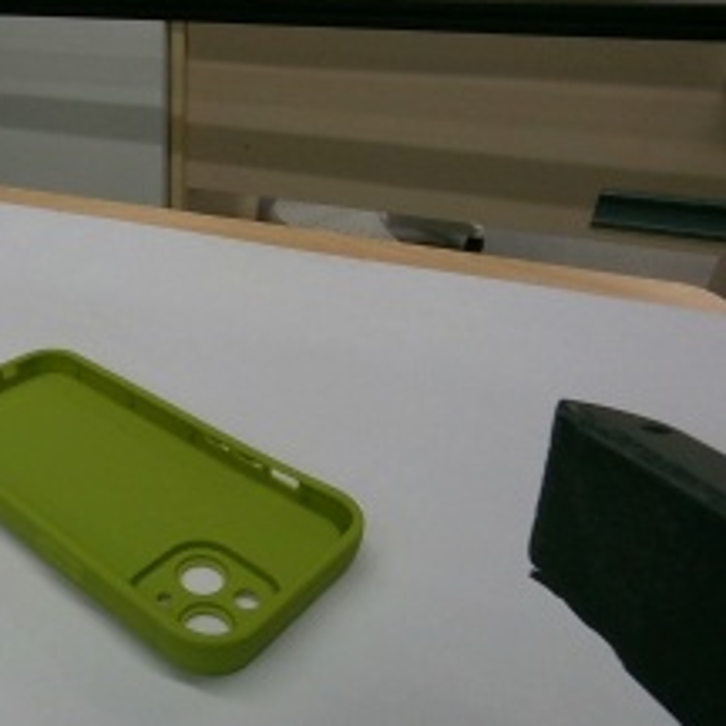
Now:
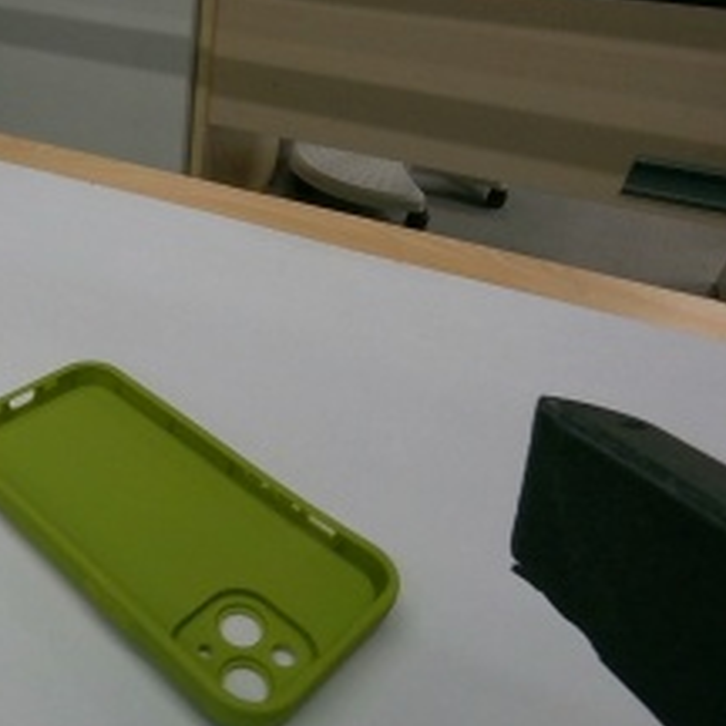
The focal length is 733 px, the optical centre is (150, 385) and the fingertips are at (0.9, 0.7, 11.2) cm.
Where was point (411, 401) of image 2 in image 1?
[380, 374]
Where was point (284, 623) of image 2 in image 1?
[246, 570]
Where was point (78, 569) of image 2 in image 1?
[33, 528]
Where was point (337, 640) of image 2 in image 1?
[299, 579]
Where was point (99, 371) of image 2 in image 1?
[60, 358]
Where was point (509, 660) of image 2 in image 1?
[485, 594]
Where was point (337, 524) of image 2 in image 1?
[300, 475]
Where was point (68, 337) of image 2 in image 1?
[34, 337]
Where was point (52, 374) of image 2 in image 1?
[11, 361]
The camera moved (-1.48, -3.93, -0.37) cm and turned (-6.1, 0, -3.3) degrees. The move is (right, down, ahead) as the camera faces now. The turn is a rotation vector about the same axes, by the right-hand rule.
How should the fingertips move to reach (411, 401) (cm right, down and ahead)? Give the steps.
In image 1: (380, 374)
Lens distortion: small
Corrected for the turn = (380, 374) rotated by (6.1, 0, 3.3) degrees = (384, 309)
Shift in y = 309 - 401 = -92 px
Pixels from centre = 309 - 385 = -76 px
Depth = (focal length * move down - pixels from centre * move ahead) / shift = (733 * (-3.93) - (-76) * (-0.37)) / (-92) = (-2880.69 - 28.12) / (-92) = -2908.81 / (-92) = 31.6 cm
Right of the camera = (x - centre x) * depth / focal length = (411 - 150) * 31.6 / 733 = 11.3 cm
Down from the camera = (y - centre y) * depth / focal length = (401 - 385) * 31.6 / 733 = 0.7 cm
Offset = (right, down, depth) - fingertips = (11.3, 0.7, 31.6) - (0.9, 0.7, 11.2) = (10.4, 0.0, 20.4) cm
Is that point where the fingertips would close? no
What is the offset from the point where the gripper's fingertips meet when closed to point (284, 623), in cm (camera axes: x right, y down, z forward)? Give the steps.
In image 1: (246, 570)
Lens distortion: small
Corrected for the turn = (246, 570) rotated by (6.1, 0, 3.3) degrees = (236, 494)
Shift in y = 494 - 623 = -129 px
Pixels from centre = 494 - 385 = 109 px
Depth = (focal length * move down - pixels from centre * move ahead) / shift = (733 * (-3.93) - 109 * (-0.37)) / (-129) = (-2880.69 - (-40.33)) / (-129) = -2840.36 / (-129) = 22.0 cm
Right of the camera = (x - centre x) * depth / focal length = (284 - 150) * 22.0 / 733 = 4.0 cm
Down from the camera = (y - centre y) * depth / focal length = (623 - 385) * 22.0 / 733 = 7.1 cm
Offset = (right, down, depth) - fingertips = (4.0, 7.1, 22.0) - (0.9, 0.7, 11.2) = (3.1, 6.4, 10.8) cm
Is that point where the fingertips would close? no
